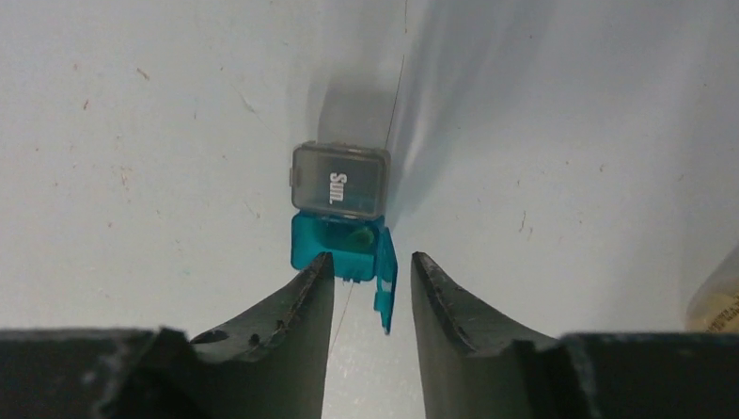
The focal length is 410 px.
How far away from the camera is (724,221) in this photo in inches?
6.39

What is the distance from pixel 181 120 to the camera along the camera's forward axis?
193mm

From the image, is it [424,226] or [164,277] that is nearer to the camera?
[424,226]

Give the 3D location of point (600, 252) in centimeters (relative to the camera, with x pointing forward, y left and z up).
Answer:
(17.5, -10.1, -1.9)

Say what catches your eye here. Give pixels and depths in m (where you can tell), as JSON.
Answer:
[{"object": "teal case", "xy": [338, 212], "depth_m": 0.167}, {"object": "container", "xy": [327, 248]}, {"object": "yellowish bottle", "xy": [734, 285], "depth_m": 0.166}]

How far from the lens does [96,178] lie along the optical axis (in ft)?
0.69

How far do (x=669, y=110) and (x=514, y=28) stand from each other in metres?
0.07

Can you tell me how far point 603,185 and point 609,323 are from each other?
6.6 centimetres

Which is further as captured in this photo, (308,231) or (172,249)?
(172,249)

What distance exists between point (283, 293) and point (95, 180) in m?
0.17

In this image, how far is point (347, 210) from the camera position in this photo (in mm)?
166

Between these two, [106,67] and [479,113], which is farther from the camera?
[106,67]

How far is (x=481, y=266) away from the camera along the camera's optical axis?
0.19 meters

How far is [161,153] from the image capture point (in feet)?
0.66

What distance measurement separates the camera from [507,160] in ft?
0.56

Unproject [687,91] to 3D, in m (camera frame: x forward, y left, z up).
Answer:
(0.152, -0.121, 0.045)

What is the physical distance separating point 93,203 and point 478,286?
205 millimetres

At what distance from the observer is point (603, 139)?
162 millimetres
